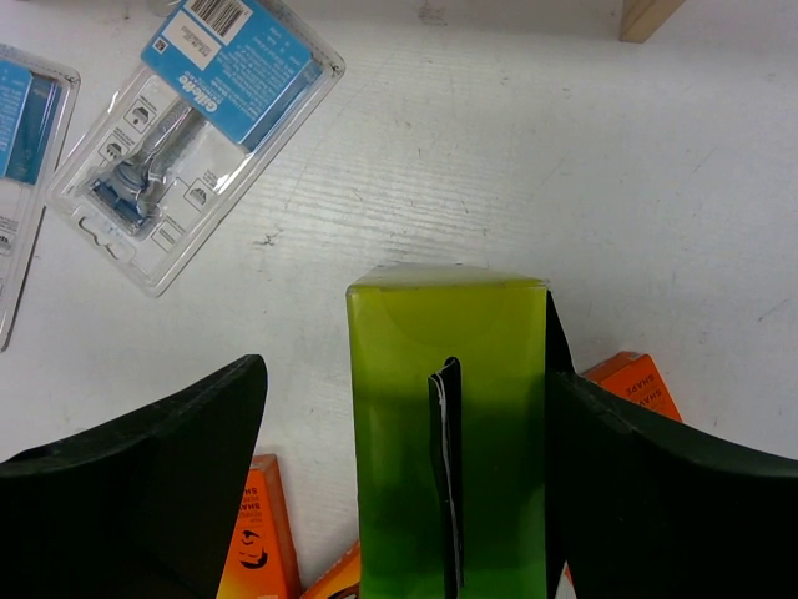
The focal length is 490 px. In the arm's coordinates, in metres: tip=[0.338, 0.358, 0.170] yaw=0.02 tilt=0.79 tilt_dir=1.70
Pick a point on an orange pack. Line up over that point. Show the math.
Orange pack: pixel (262, 570)
Where the gripper would land: (386, 359)
Offset right in the picture ≈ -0.095 m
Offset up in the picture ≈ -0.166 m
Picture right, in the arm's axes = (cos(yaw), sin(yaw)) = (cos(0.02), sin(0.02)) = (1.000, 0.020)
Picture up, in the arm's axes = (-sin(yaw), cos(yaw)) = (-0.020, 1.000)
Move = offset right × picture right + offset up × picture up = -0.095 × (1.000, 0.020) + (-0.166) × (-0.020, 1.000) = (-0.092, -0.168) m
New position = tip + move = (0.338, 0.358) + (-0.092, -0.168) = (0.246, 0.190) m
Length of the move = √((-0.092)² + (-0.168)²) = 0.192 m
Already lined up (within 0.02 m)? 0.192 ≥ 0.02, so no
